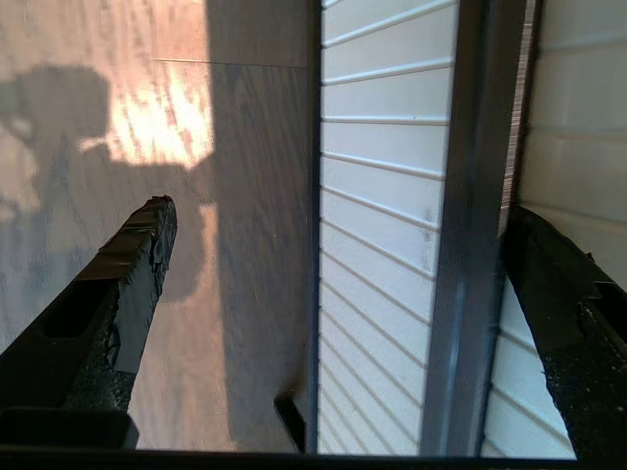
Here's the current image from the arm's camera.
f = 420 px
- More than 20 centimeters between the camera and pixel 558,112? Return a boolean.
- false
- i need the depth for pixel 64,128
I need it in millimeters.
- Depth: 311 millimeters.
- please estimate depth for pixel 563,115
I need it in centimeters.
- It's roughly 10.9 centimeters from the lens.
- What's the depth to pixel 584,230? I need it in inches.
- Around 4.2 inches.
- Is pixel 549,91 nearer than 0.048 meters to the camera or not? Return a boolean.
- false
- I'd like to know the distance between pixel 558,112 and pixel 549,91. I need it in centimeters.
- Around 0.6 centimeters, point to point.
